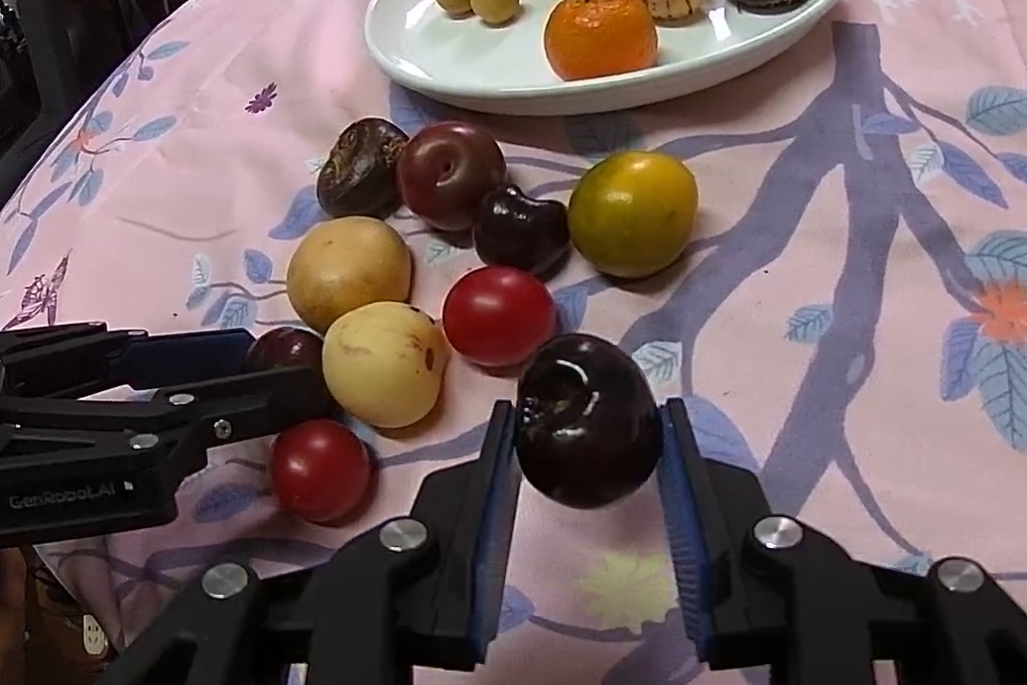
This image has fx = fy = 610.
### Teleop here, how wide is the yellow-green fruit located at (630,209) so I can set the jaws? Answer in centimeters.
It's about 3.8 cm across.

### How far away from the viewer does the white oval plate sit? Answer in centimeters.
Looks like 29.0 cm.

